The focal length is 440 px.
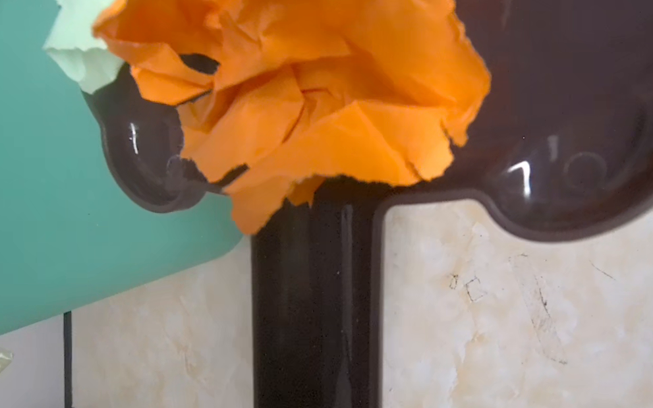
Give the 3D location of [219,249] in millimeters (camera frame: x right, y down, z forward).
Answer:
(-86, 35, 372)

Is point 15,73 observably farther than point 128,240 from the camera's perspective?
No

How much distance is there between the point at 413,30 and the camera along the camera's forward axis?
2.55 inches

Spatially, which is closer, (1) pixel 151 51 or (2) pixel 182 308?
(1) pixel 151 51

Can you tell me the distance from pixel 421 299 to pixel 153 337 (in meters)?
0.314

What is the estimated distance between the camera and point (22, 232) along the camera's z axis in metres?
0.232

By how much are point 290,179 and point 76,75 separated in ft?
0.219

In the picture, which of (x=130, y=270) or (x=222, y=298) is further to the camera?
(x=222, y=298)

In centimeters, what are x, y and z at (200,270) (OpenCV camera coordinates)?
(-11.9, 6.0, 43.7)

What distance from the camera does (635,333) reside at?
0.240 m

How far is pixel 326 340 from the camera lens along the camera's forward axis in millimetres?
94

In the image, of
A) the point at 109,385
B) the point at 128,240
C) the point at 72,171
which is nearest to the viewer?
the point at 72,171

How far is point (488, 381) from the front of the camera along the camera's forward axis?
29.0cm

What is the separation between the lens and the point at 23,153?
22.5cm

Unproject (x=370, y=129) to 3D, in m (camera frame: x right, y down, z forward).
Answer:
(0.007, -0.011, 0.071)

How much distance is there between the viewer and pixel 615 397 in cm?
24.8

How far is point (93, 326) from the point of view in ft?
1.795

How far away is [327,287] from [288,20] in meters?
0.049

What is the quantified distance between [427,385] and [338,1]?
0.988 feet

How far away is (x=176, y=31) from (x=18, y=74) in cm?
17.2

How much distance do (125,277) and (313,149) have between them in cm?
26.3

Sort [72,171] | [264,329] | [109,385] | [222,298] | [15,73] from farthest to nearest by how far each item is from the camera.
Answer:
[109,385] > [222,298] > [72,171] > [15,73] > [264,329]

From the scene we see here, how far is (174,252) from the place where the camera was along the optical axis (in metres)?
0.325
